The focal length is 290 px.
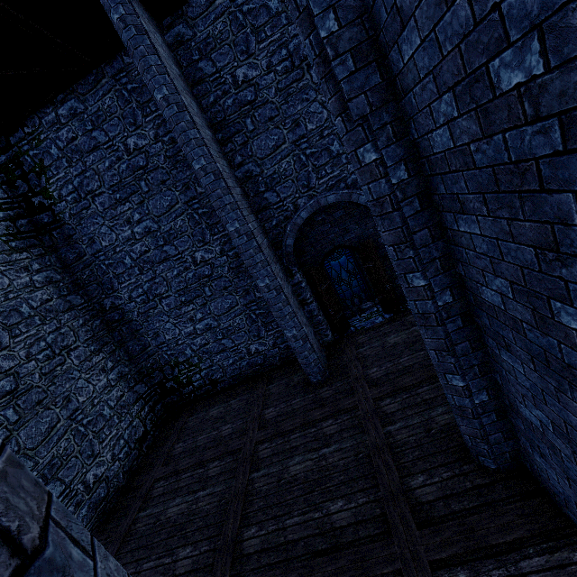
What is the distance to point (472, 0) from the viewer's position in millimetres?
1484

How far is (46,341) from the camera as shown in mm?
7598

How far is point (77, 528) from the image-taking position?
811 millimetres

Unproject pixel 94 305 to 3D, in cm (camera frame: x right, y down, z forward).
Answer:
(-625, 54, 927)

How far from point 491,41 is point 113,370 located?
424 inches

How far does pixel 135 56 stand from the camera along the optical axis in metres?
5.79

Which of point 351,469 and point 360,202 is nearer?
point 351,469

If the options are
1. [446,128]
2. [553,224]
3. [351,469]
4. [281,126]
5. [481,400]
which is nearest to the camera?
[553,224]

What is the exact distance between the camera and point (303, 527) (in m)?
4.66

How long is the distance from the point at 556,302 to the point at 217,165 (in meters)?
6.38

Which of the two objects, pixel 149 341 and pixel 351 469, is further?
pixel 149 341

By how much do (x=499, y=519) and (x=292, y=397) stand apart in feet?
16.4

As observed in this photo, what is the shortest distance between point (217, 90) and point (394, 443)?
9.05 metres

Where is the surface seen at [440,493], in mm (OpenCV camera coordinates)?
(2205, 2977, 4188)

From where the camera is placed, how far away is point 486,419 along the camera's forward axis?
3.81m

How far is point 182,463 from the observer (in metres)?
7.51

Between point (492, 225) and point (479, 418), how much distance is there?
115 inches

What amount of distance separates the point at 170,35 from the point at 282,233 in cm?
556

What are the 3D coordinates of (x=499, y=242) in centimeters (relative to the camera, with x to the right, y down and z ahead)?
(161, -35, 220)

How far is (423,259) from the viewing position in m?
3.22

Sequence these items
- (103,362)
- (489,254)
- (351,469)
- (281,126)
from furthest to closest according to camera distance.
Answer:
1. (103,362)
2. (281,126)
3. (351,469)
4. (489,254)

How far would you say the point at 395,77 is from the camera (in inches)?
103

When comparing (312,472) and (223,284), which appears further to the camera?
(223,284)
